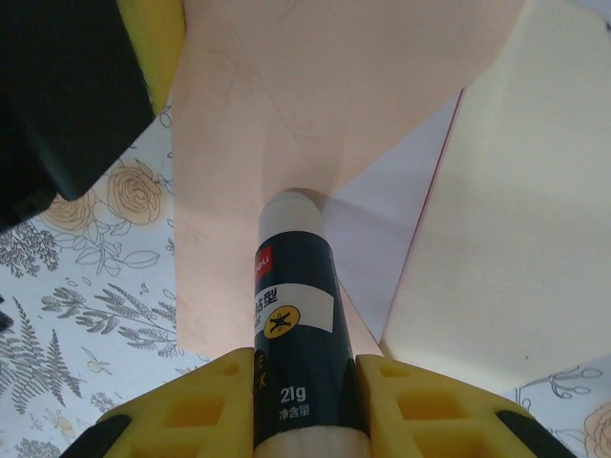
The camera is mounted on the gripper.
1. Please compare the letter located at (387, 215) and the glue stick located at (291, 305) and say which is nearer to the camera.
The glue stick.
2. Estimate the camera's range to the envelope located at (258, 114).
13.0 cm.
3. Is the point at (556, 105) in excess of 21 cm from the lens? Yes or no?
No.
4. Calculate the distance from the letter located at (387, 215) to the glue stick located at (291, 305).
5.6 cm.
5. I need the actual distance from the envelope located at (258, 114) to the point at (556, 105), not the on-screen one.
9.3 cm.
6. What's the distance to the point at (346, 240) from the camera position?
13.8 cm.
7. What's the camera depth reading for the point at (442, 379)?
7.4 cm.
